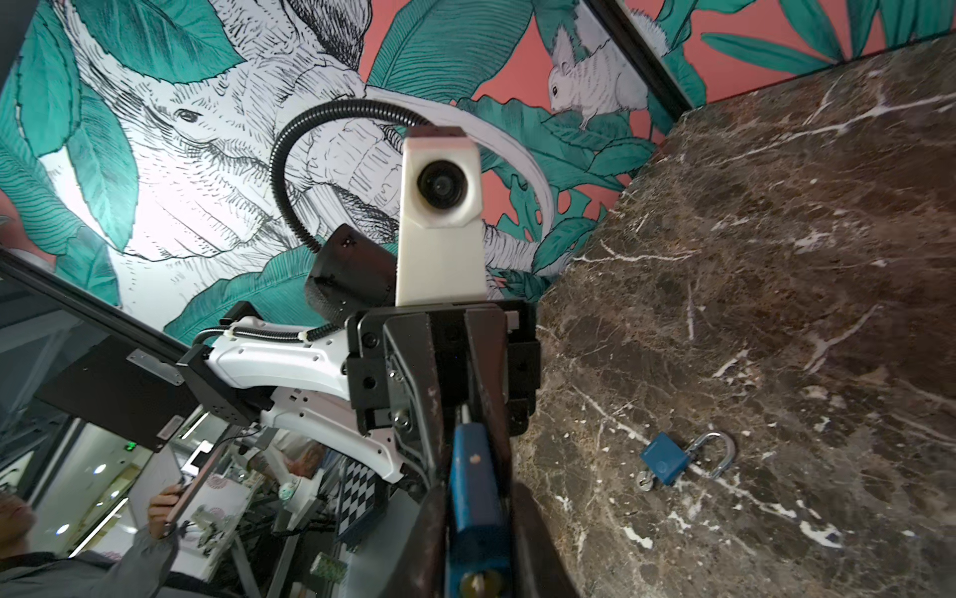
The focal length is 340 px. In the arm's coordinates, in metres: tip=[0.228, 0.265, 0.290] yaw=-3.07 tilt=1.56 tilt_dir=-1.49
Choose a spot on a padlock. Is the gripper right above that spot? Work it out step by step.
Padlock: at (662, 455)
Spot straight below the gripper: below the picture
Gap right in the picture ≈ -0.006 m
Gap up in the picture ≈ 0.171 m
Picture right, in the arm's axes = (cos(yaw), sin(yaw)) = (cos(-3.07), sin(-3.07)) = (-0.997, -0.072)
Picture up, in the arm's axes = (-sin(yaw), cos(yaw)) = (0.072, -0.997)
Move = gap right · picture right + gap up · picture up = -0.006 · (-0.997, -0.072) + 0.171 · (0.072, -0.997) = (0.018, -0.170) m
Goal = tip + move = (0.228, 0.265) + (0.018, -0.170) = (0.246, 0.095) m
Distance to move = √(0.018² + (-0.170)²) = 0.171 m
Lined up (within 0.02 m)? 0.171 ≥ 0.02, so no
